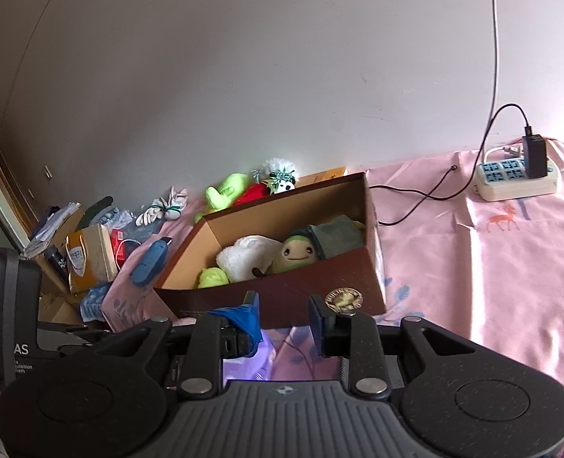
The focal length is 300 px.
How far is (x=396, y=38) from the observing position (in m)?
0.511

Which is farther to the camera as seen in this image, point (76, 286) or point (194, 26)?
point (76, 286)

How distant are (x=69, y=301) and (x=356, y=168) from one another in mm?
1161

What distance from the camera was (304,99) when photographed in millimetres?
679

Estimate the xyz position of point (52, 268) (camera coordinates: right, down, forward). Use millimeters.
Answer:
(-927, 160, 935)

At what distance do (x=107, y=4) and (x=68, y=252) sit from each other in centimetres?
86.3

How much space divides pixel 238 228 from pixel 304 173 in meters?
0.309

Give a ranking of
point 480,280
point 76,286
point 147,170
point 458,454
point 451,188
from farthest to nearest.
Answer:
point 147,170 > point 76,286 > point 451,188 > point 480,280 > point 458,454

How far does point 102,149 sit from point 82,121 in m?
0.172

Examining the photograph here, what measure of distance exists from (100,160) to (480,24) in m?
1.394

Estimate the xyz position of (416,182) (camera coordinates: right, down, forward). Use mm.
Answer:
(284, -98, 577)

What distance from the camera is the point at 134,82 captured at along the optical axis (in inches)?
31.79

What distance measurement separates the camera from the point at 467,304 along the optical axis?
11.78 inches

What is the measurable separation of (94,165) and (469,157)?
139.5 centimetres

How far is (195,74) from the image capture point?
72.9 cm

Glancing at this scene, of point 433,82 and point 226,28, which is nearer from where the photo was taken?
point 433,82

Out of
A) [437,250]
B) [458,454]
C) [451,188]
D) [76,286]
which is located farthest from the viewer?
[76,286]

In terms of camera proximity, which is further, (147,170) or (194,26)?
(147,170)

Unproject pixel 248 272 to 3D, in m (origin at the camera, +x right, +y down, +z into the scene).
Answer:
(-0.058, 0.075, 0.505)

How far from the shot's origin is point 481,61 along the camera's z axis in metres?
0.461

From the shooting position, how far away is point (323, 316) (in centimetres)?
10.3

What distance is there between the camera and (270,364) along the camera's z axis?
0.338 m

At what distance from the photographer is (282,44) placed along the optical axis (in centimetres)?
61.0
